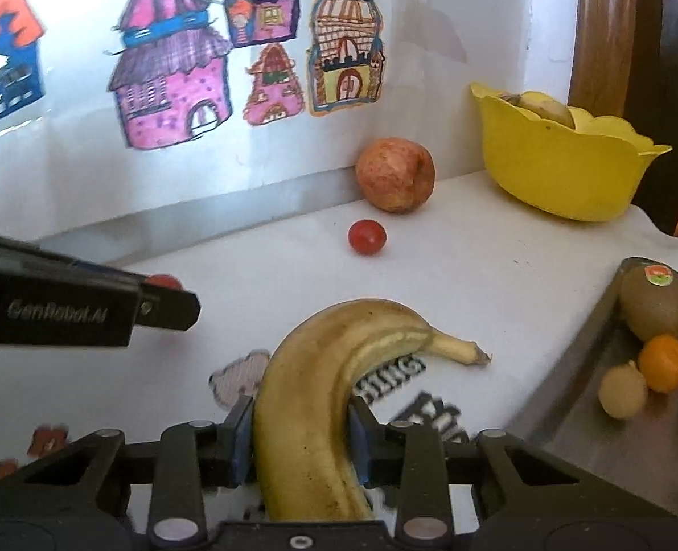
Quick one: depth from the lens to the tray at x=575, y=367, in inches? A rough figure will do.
I'd say 8 in.
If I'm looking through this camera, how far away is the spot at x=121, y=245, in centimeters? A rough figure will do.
Its depth is about 26 cm.
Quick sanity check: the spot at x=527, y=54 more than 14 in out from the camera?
Yes.
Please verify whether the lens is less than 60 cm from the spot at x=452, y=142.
Yes.
